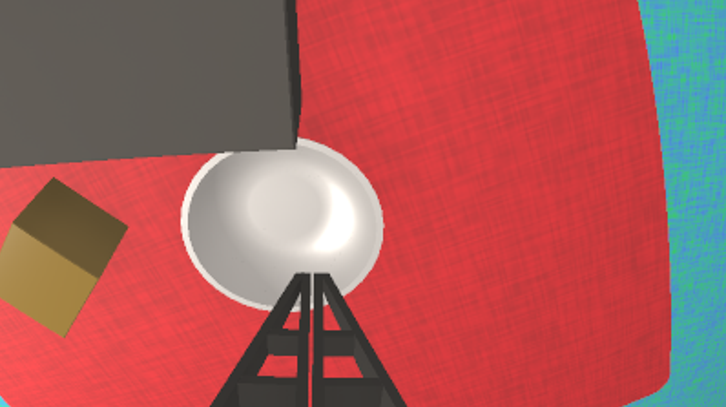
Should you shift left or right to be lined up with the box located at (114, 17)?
The box located at (114, 17)? left.
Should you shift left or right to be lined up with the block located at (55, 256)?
The block located at (55, 256)? left.
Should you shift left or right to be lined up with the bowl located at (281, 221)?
The bowl located at (281, 221)? left.
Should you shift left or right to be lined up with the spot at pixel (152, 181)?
The spot at pixel (152, 181)? left.
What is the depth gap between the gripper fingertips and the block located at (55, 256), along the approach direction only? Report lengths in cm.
The block located at (55, 256) is 6.4 cm ahead.
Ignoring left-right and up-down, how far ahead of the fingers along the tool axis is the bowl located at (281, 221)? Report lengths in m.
It's 0.105 m.
